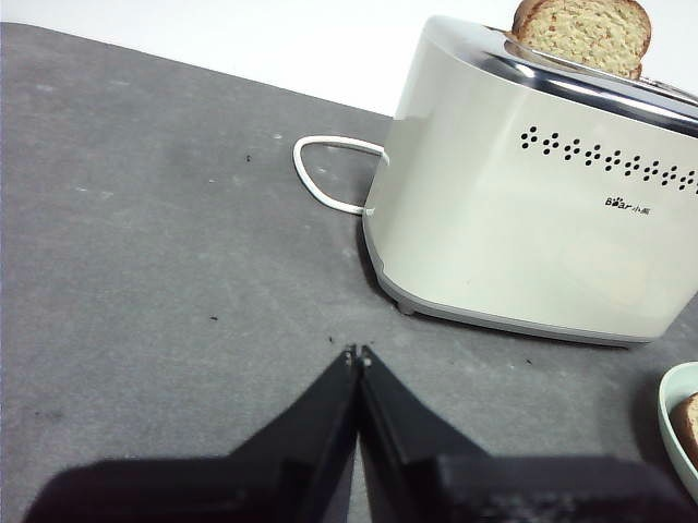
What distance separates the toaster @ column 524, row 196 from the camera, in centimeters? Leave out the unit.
30

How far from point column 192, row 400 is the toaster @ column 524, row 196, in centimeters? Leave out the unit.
22

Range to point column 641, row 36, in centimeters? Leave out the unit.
35

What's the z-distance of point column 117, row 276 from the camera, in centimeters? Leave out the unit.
31

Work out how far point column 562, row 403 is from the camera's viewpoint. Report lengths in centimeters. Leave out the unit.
33

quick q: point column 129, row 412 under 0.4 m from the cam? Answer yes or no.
yes

